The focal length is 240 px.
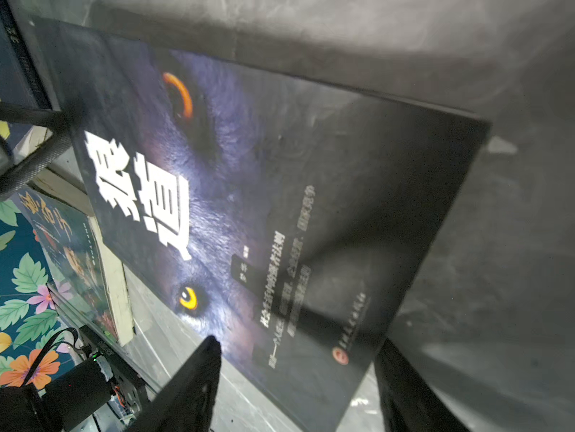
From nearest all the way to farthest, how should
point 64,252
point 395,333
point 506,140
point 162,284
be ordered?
point 506,140 < point 395,333 < point 162,284 < point 64,252

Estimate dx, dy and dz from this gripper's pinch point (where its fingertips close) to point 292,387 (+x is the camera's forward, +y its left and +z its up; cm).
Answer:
(2.0, -0.1, -2.7)

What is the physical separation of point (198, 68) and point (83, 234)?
0.752 ft

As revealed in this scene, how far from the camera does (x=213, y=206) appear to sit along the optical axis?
4.12 inches

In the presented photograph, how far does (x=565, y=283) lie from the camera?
0.198 ft

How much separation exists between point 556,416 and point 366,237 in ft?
0.24

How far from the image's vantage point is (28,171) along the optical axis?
16.3 cm

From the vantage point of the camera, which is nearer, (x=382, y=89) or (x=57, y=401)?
(x=382, y=89)

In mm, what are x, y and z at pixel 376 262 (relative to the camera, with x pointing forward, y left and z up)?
(72, -27, -13)

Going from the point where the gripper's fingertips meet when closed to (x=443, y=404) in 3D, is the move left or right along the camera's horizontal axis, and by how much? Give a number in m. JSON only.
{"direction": "right", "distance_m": 0.039}

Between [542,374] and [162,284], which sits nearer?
[542,374]

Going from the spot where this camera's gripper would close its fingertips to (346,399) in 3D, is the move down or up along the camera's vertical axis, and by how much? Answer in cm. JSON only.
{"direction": "down", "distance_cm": 2.0}

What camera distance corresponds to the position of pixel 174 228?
0.13 meters

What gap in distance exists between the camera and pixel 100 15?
5.62 inches

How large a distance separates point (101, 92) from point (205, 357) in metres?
0.13

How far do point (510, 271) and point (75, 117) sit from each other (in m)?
0.22

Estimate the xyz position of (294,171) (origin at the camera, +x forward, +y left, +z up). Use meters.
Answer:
(0.076, -0.003, 0.013)

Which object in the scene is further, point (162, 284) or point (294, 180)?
point (162, 284)

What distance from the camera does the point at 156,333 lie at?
24.4cm

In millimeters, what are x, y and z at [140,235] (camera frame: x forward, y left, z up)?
(157, 93, -12)

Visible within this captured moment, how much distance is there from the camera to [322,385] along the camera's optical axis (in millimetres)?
103

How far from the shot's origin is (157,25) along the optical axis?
0.12 meters

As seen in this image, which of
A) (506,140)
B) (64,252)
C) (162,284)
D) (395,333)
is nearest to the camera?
(506,140)

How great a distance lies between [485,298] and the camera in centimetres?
7.2

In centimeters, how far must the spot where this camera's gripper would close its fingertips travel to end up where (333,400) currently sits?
3.0

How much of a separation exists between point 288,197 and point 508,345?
0.256ft

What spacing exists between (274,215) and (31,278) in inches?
27.60
